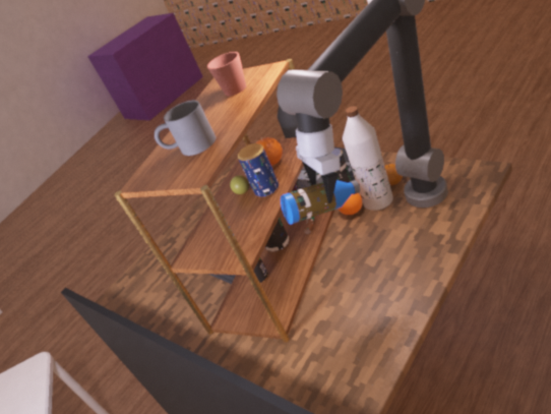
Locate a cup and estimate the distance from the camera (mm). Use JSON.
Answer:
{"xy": [228, 73], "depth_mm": 1184}

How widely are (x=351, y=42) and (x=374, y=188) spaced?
0.49m

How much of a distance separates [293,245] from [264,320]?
26.1 centimetres

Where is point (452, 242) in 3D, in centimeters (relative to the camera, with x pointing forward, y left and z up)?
(126.8, -44.1, -8.9)

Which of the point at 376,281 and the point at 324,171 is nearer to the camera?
the point at 324,171

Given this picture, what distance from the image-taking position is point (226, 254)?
3.743ft

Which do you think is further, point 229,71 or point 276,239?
point 276,239

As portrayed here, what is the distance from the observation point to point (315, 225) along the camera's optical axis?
147.6 centimetres

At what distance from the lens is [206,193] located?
36.99 inches

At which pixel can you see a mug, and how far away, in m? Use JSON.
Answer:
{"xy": [187, 128], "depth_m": 1.021}

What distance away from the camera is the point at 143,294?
152.8 cm

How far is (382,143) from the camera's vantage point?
2794 millimetres

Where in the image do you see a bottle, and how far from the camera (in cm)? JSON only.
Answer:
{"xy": [315, 200], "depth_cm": 106.9}

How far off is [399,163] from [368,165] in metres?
0.08

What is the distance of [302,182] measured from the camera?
164.4cm

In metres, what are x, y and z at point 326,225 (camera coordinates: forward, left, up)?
(1.462, -0.147, -0.053)

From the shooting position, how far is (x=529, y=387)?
1.54m

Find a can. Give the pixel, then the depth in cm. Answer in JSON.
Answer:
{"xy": [258, 170], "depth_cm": 121.0}

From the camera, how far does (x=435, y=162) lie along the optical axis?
4.365 ft

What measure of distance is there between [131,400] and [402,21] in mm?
1711
